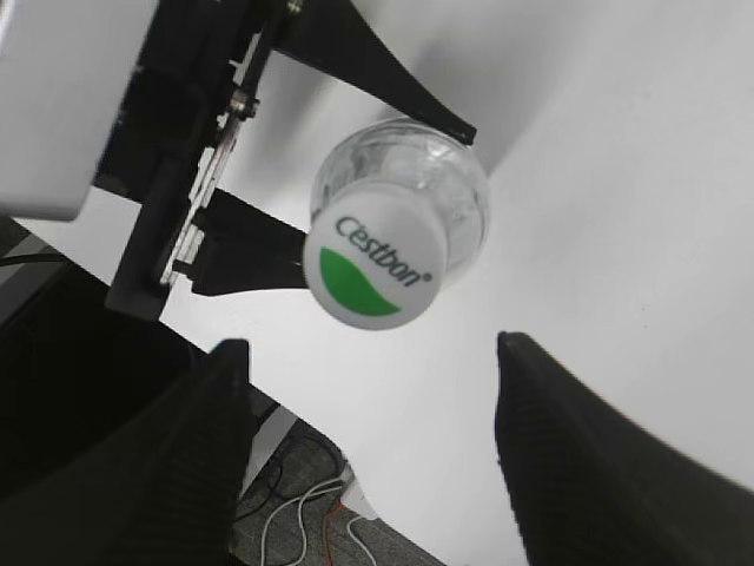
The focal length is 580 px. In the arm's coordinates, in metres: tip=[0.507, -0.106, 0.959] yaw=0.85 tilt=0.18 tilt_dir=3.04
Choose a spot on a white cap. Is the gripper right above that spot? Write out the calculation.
White cap: pixel (375, 250)
Where the gripper would land: (403, 213)
Gap right in the picture ≈ -0.001 m
Gap up in the picture ≈ 0.026 m (as if seen from straight overhead; perspective puts the point's pixel below the landing spot)
Picture right, in the arm's axes = (cos(yaw), sin(yaw)) = (cos(0.85), sin(0.85)) = (0.660, 0.751)
Picture up, in the arm's axes = (-sin(yaw), cos(yaw)) = (-0.751, 0.660)
Move = gap right · picture right + gap up · picture up = -0.001 · (0.660, 0.751) + 0.026 · (-0.751, 0.660) = (-0.020, 0.016) m
Target = tip + move = (0.507, -0.106) + (-0.020, 0.016) = (0.487, -0.090) m
Length of the move = √((-0.020)² + 0.016²) = 0.026 m
Lined up (within 0.02 m)? 0.026 ≥ 0.02, so no
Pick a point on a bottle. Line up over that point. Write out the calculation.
Bottle: pixel (402, 193)
Where the gripper would land: (403, 213)
Gap right in the picture ≈ 0.005 m
Gap up in the picture ≈ 0.037 m
Picture right, in the arm's axes = (cos(yaw), sin(yaw)) = (cos(0.85), sin(0.85)) = (0.660, 0.751)
Picture up, in the arm's axes = (-sin(yaw), cos(yaw)) = (-0.751, 0.660)
Move = gap right · picture right + gap up · picture up = 0.005 · (0.660, 0.751) + 0.037 · (-0.751, 0.660) = (-0.024, 0.028) m
Target = tip + move = (0.507, -0.106) + (-0.024, 0.028) = (0.483, -0.078) m
Length of the move = √((-0.024)² + 0.028²) = 0.037 m
Lined up before the move (within 0.02 m)? 0.037 ≥ 0.02, so no
